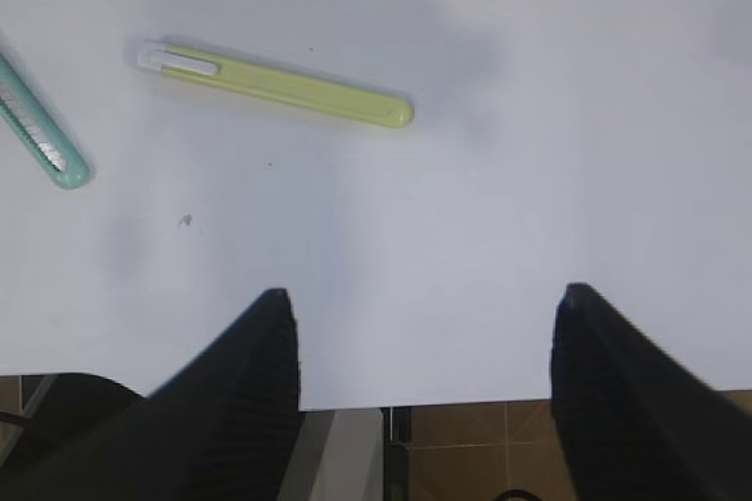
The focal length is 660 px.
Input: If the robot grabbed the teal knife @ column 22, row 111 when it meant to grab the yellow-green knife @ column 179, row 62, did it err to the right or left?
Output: Left
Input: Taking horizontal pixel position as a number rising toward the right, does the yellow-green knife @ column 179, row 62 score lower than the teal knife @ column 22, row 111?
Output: No
